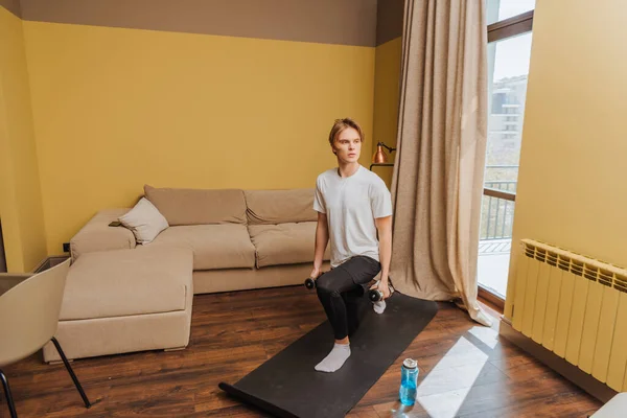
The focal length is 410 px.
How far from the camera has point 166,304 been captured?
8.04 feet

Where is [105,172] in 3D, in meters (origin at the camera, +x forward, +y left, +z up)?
(3.94, 1.98, 0.34)

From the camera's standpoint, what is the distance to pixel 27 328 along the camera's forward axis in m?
1.58

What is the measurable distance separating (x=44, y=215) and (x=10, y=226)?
600 mm

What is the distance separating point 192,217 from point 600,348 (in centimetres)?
315

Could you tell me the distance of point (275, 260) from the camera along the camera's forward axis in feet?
11.2

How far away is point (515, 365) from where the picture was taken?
2.40 m

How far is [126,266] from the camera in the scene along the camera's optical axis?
104 inches

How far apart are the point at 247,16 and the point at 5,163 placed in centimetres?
247

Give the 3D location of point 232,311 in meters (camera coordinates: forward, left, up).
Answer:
(3.08, 0.60, -0.76)

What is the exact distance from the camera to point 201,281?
11.0ft

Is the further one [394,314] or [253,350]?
[394,314]

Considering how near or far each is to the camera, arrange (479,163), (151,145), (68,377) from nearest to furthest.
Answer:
(68,377) → (479,163) → (151,145)

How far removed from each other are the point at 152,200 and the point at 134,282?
1485mm

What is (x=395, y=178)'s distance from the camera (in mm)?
3486

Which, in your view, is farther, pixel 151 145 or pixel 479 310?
pixel 151 145

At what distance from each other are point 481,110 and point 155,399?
8.71 feet

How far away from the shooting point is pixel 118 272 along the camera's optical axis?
2.56 m

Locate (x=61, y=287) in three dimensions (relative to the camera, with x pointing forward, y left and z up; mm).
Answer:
(1758, 1071, -335)

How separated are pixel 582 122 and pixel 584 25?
0.50 metres

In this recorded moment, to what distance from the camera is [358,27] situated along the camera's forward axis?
174 inches

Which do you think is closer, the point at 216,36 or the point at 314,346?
the point at 314,346

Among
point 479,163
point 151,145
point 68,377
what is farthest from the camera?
point 151,145
